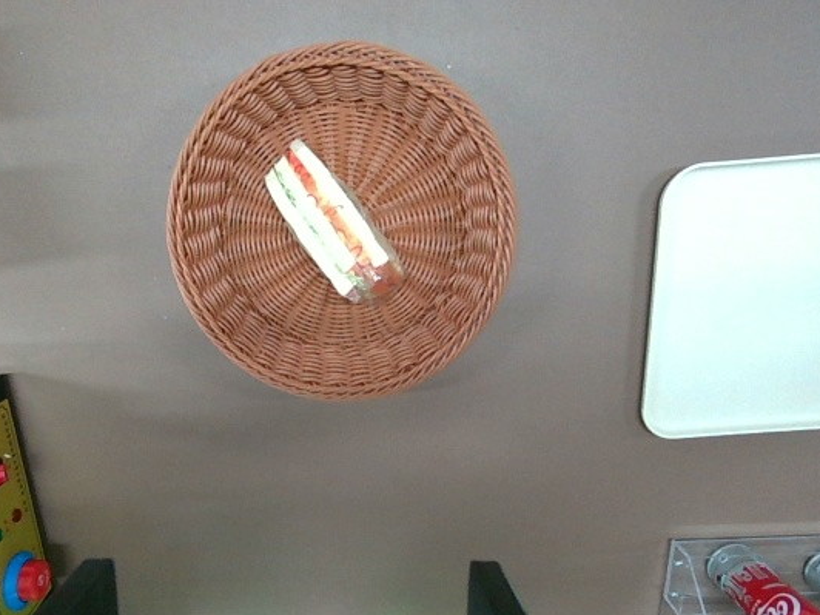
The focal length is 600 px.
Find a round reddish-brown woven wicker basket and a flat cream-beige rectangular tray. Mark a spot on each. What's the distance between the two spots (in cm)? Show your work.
Round reddish-brown woven wicker basket: at (231, 272), depth ≈ 55.8 cm
Flat cream-beige rectangular tray: at (746, 295), depth ≈ 56.6 cm
Offset across the image ≈ 48.9 cm
Depth offset = 56.6 - 55.8 = 0.8 cm
Total distance = √(offset across the image² + depth offset²) = √(48.9² + 0.8²) = 48.9 cm
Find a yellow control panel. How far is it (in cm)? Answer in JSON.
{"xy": [0, 494], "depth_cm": 58.2}
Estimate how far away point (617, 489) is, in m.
0.64
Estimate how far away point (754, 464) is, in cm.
62.5
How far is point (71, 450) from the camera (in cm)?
63.6
